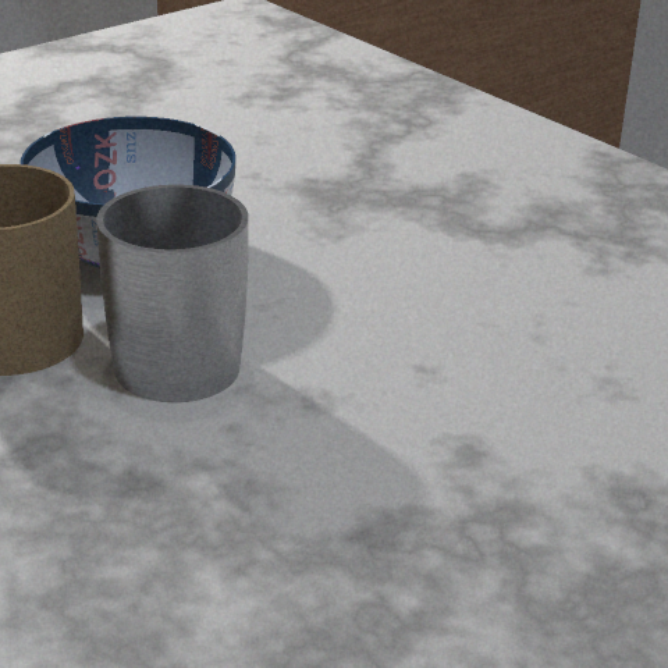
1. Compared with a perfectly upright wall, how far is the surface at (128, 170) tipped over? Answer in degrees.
28 degrees
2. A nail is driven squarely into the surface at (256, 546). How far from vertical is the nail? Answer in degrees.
0 degrees
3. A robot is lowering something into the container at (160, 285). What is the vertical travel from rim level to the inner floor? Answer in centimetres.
6.0cm
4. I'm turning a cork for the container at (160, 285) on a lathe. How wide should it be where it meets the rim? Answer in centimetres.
5.0cm
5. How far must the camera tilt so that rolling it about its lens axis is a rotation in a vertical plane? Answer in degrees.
31 degrees
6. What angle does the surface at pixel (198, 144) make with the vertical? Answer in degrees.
6 degrees
